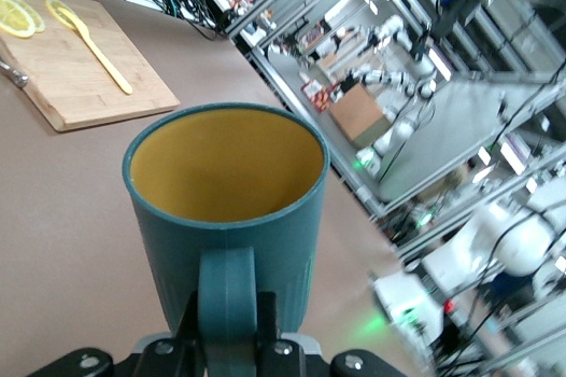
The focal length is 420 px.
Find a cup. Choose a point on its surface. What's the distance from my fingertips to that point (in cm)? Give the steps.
Where the fingertips would meet: at (232, 315), depth ≈ 16.4 cm
Cup: at (225, 177), depth ≈ 20.8 cm
Ahead = object depth − fingertip depth = 20.8 − 16.4 = 4.4 cm
Right of the fingertips ≈ -0.6 cm
Down from the fingertips ≈ -5.3 cm
Straight-line distance = √(ahead² + right² + down²) = √(4.4² + (-0.6)² + (-5.3)²) = 6.9 cm
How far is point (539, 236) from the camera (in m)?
1.062
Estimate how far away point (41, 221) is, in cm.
36.3
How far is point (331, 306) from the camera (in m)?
0.790
